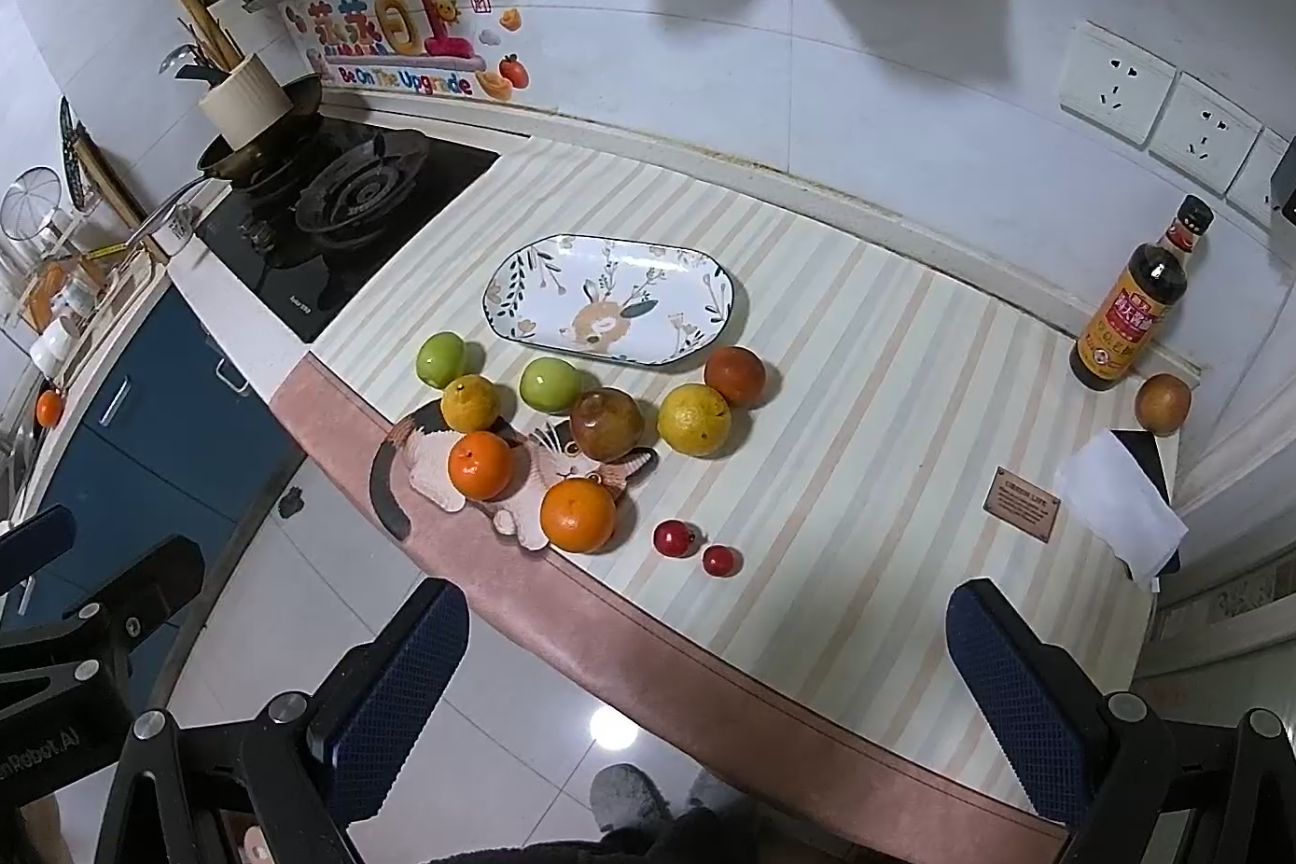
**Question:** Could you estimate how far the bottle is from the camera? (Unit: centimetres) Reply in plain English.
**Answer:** The distance between the lens and the bottle is 38.5 centimetres.

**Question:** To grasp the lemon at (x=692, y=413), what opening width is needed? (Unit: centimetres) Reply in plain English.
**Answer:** The physical width of the lemon at (x=692, y=413) comes out to 6.1 centimetres.

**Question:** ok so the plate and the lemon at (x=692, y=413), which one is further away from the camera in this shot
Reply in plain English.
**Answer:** Looking at the plate and the lemon at (x=692, y=413), the one further back is the plate.

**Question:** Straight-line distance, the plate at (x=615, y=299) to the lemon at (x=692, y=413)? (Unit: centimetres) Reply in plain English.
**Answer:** The direct distance between the plate at (x=615, y=299) and the lemon at (x=692, y=413) works out to 19.9 centimetres.

